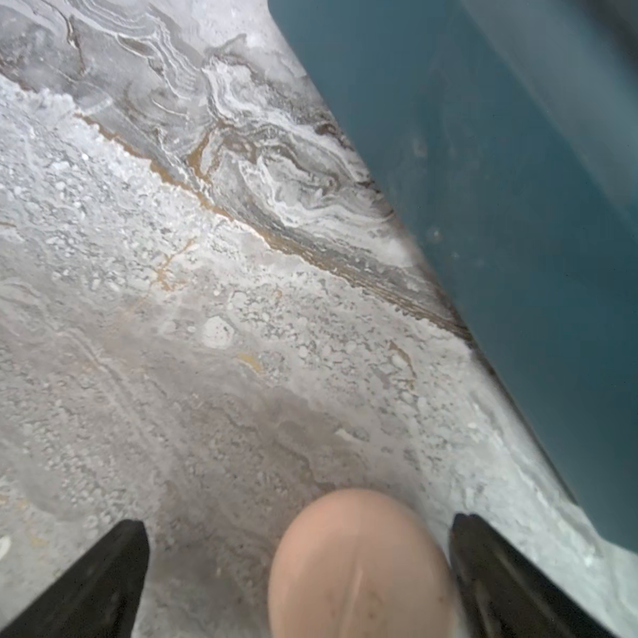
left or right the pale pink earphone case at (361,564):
Right
